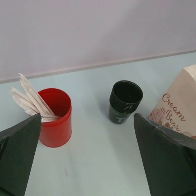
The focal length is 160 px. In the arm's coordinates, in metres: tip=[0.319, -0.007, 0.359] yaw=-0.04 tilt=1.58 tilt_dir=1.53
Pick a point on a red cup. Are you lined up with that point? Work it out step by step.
Red cup: pixel (56, 133)
Going straight down, the gripper lands at: (81, 190)
Error right in the picture ≈ -0.070 m
Error up in the picture ≈ 0.114 m
Picture right, in the arm's axes = (cos(yaw), sin(yaw)) = (cos(-0.04), sin(-0.04)) = (0.999, -0.040)
Picture up, in the arm's axes = (-sin(yaw), cos(yaw)) = (0.040, 0.999)
Move = error right × picture right + error up × picture up = -0.070 × (0.999, -0.040) + 0.114 × (0.040, 0.999) = (-0.065, 0.117) m
Target = tip + move = (0.319, -0.007) + (-0.065, 0.117) = (0.254, 0.110) m
Length of the move = √((-0.065)² + 0.117²) = 0.134 m
Lined up (within 0.02 m)? 0.134 ≥ 0.02, so no
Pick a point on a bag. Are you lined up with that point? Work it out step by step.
Bag: pixel (185, 116)
Going straight down, the gripper lands at: (81, 190)
Error right in the picture ≈ 0.219 m
Error up in the picture ≈ 0.108 m
Picture right, in the arm's axes = (cos(yaw), sin(yaw)) = (cos(-0.04), sin(-0.04)) = (0.999, -0.040)
Picture up, in the arm's axes = (-sin(yaw), cos(yaw)) = (0.040, 0.999)
Move = error right × picture right + error up × picture up = 0.219 × (0.999, -0.040) + 0.108 × (0.040, 0.999) = (0.223, 0.099) m
Target = tip + move = (0.319, -0.007) + (0.223, 0.099) = (0.542, 0.092) m
Length of the move = √(0.223² + 0.099²) = 0.244 m
Lined up (within 0.02 m)? 0.244 ≥ 0.02, so no
